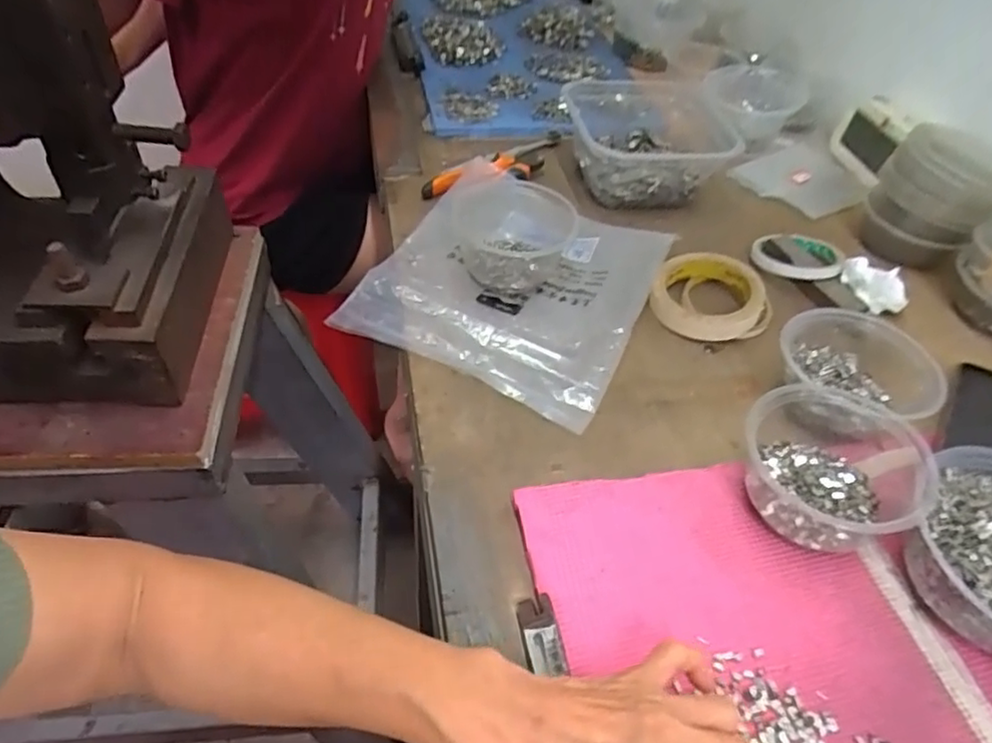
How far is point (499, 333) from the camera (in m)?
0.572
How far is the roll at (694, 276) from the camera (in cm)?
59.1
